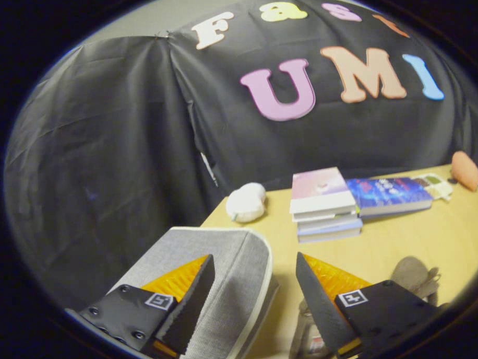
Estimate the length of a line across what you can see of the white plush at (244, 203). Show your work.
Actual size ≈ 12.4 cm
Endpoints: (226, 203), (264, 203)
Size in pixels = 264 − 226 = 38 px
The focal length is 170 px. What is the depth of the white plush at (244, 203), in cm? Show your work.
Distance from the camera = focal length × actual size ÷ size in pixels = 170 × 12.4 ÷ 38 = 55.5 cm
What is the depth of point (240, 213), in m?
0.54
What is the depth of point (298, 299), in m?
0.26
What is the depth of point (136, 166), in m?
0.52
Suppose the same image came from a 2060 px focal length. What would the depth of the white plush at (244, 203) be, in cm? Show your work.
Distance from the camera = focal length × actual size ÷ size in pixels = 2060 × 12.4 ÷ 38 = 672.2 cm
